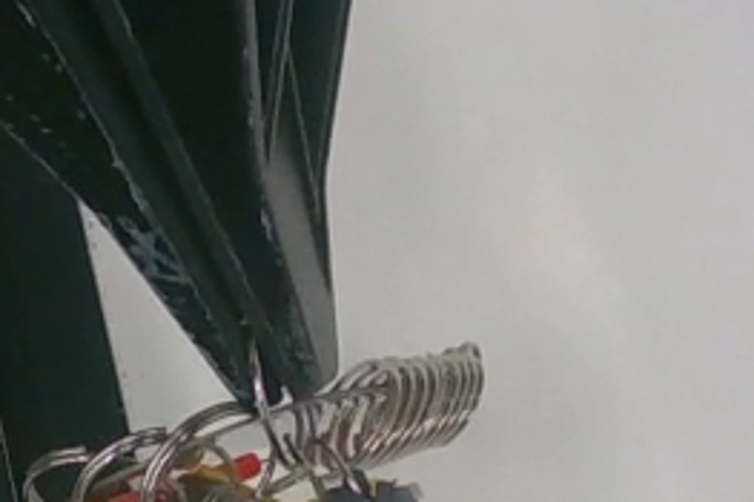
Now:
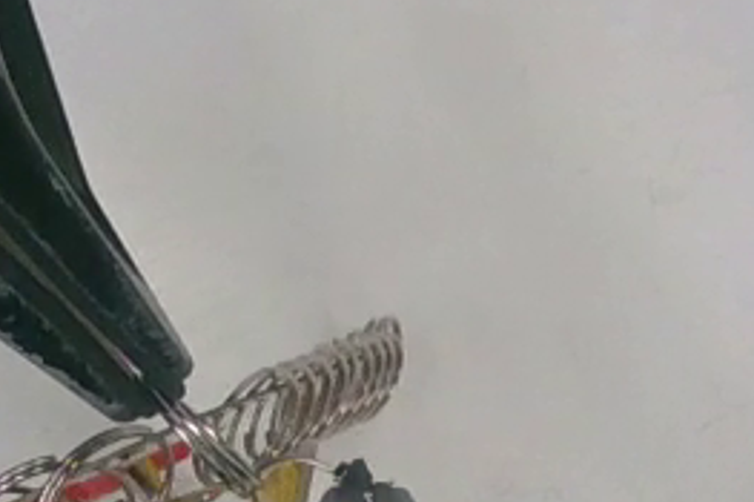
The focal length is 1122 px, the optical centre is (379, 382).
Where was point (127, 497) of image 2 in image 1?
moved
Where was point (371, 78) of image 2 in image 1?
[576, 224]
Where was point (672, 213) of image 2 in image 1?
out of view
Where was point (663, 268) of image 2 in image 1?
out of view
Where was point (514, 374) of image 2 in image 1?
out of view
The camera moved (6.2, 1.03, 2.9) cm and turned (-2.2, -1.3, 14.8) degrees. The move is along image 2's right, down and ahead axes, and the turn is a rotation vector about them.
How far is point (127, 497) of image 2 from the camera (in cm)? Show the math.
Match in image 1: it moved, so can't triangulate
Estimated depth ≈ 16.6 cm
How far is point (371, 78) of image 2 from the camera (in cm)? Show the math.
Match in image 1: (576, 224)
Lens distortion: small
With the camera's turn undone = (576, 224) rotated by (2.2, 1.3, -14.8) degrees = (550, 131)
Parallax in x = 550 − 371 = 179 px
Pixels from centre = 550 − 379 = 171 px
Depth = (focal length × move right − pixels from centre × move ahead) ÷ parallax = (1122 × 6.2 − 171 × 2.9) ÷ 179 = (6956.4 − 495.9) ÷ 179 = 6460.5 ÷ 179 = 36.1 cm
